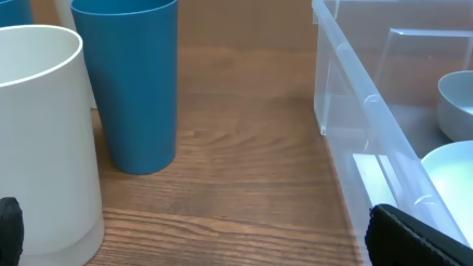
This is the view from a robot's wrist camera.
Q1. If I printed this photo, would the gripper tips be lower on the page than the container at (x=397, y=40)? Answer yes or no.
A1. Yes.

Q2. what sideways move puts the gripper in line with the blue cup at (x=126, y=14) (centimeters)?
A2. left 5.2

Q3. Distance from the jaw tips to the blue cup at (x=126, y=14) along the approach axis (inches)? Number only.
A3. 7.2

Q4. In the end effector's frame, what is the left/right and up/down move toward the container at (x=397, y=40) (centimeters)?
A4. right 22.6, then down 5.0

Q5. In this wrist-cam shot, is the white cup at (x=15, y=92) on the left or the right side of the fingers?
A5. left

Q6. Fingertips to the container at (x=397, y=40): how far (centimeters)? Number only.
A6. 38.9

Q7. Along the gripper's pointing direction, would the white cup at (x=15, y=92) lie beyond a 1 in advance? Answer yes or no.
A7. Yes.

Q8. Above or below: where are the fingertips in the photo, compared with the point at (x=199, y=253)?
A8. Above.

